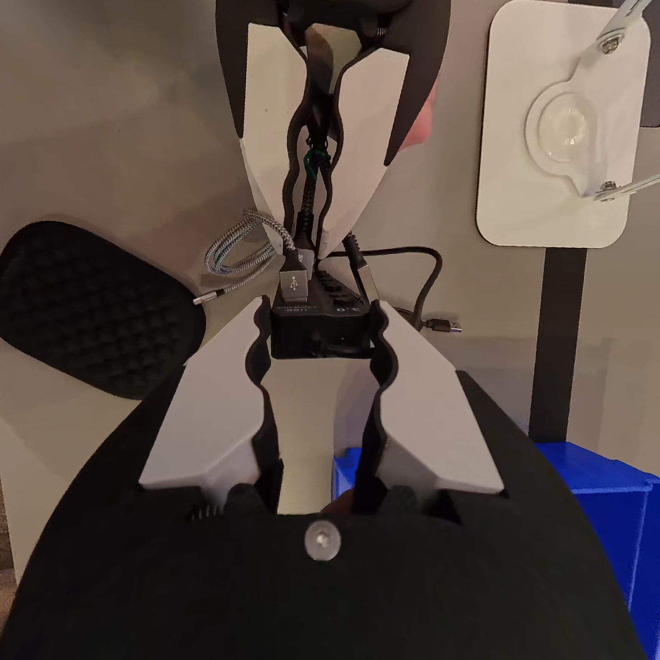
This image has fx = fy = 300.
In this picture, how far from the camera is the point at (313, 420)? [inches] 12.9 in
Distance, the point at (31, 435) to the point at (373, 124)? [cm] 40.8 cm
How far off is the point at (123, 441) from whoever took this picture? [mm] 67 mm
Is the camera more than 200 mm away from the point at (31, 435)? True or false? True
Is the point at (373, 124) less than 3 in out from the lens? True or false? False
